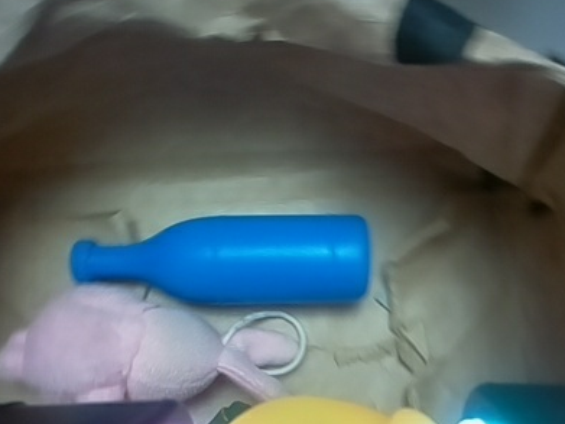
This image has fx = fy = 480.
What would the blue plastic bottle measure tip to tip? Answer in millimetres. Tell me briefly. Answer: Roughly 112 mm at its longest.
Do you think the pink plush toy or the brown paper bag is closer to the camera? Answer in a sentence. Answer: Pretty sure it's the pink plush toy.
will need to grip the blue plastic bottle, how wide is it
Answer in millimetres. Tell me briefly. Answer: About 33 mm.
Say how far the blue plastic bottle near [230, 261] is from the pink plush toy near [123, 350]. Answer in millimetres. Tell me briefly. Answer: Roughly 47 mm in a straight line.
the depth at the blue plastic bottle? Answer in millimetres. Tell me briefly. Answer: About 171 mm.
